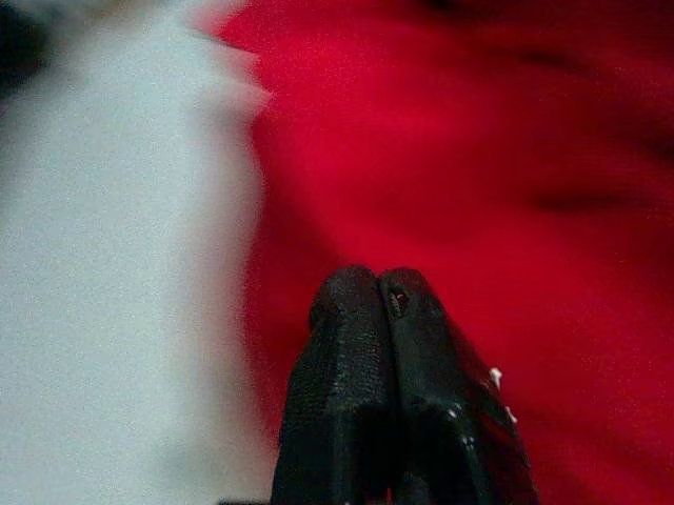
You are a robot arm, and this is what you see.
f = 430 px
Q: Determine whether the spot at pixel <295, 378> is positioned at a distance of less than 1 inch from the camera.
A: no
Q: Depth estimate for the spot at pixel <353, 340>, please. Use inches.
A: 2.6 inches
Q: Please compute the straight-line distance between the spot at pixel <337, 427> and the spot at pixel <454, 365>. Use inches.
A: 0.7 inches
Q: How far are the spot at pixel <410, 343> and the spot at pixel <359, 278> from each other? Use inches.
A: 0.6 inches
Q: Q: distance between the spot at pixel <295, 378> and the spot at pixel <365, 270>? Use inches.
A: 0.9 inches
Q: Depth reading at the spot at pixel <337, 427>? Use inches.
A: 2.2 inches
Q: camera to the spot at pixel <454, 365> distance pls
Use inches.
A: 2.4 inches
